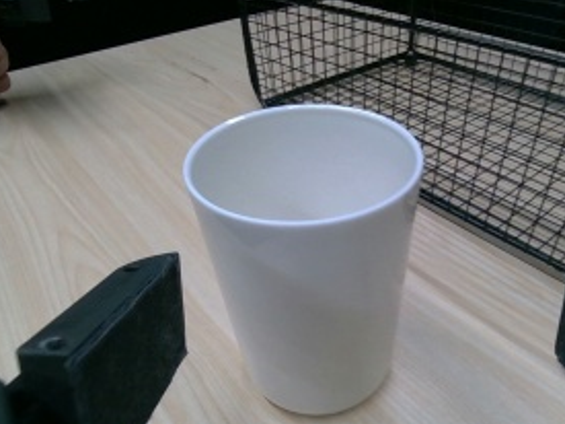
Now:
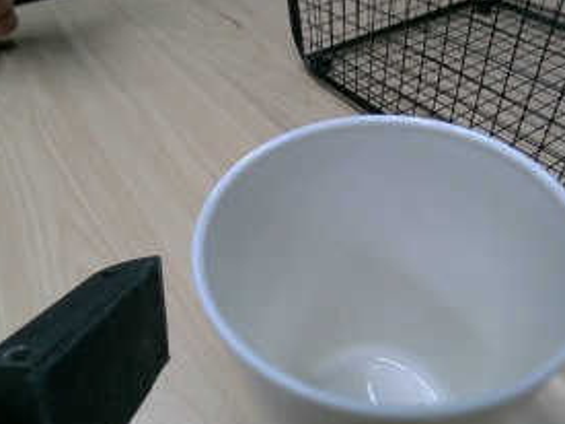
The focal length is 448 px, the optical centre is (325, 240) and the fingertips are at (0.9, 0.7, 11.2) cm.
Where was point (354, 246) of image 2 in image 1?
[297, 201]
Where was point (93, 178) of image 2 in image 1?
[85, 199]
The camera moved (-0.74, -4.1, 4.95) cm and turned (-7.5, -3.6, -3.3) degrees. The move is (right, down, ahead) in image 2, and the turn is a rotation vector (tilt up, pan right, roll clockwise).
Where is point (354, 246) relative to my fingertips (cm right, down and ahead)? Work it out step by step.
In image 1: (297, 201)
Lens distortion: small
Corrected for the turn = (297, 201) rotated by (7.5, 3.6, 3.3) degrees = (329, 140)
Disparity in y = 140 - 246 = -106 px
Pixels from centre = 140 - 240 = -100 px
Depth = (focal length · move down - pixels from centre · move ahead) / disparity = (448 · (-4.1) - (-100) · 4.95) / (-106) = (-1836.8 - (-495)) / (-106) = -1341.8 / (-106) = 12.7 cm
Right of the camera = (x - centre x) · depth / focal length = (354 - 325) · 12.7 / 448 = 0.8 cm
Down from the camera = (y - centre y) · depth / focal length = (246 - 240) · 12.7 / 448 = 0.2 cm
From the fingertips = (right, down, depth) - fingertips = (0.8, 0.2, 12.7) - (0.9, 0.7, 11.2) = (-0.1, -0.5, 1.5) cm
If I closed now, would that point be between the fingertips? maybe
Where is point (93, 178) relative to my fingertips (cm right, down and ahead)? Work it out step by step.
In image 1: (85, 199)
Lens distortion: small
Corrected for the turn = (85, 199) rotated by (7.5, 3.6, 3.3) degrees = (120, 128)
Disparity in y = 128 - 178 = -50 px
Pixels from centre = 128 - 240 = -112 px
Depth = (focal length · move down - pixels from centre · move ahead) / disparity = (448 · (-4.1) - (-112) · 4.95) / (-50) = (-1836.8 - (-554.4)) / (-50) = -1282.4 / (-50) = 25.6 cm
Right of the camera = (x - centre x) · depth / focal length = (93 - 325) · 25.6 / 448 = -13.3 cm
Down from the camera = (y - centre y) · depth / focal length = (178 - 240) · 25.6 / 448 = -3.5 cm
From the fingertips = (right, down, depth) - fingertips = (-13.3, -3.5, 25.6) - (0.9, 0.7, 11.2) = (-14.2, -4.2, 14.4) cm
If I closed now, would that point be between the fingertips? no
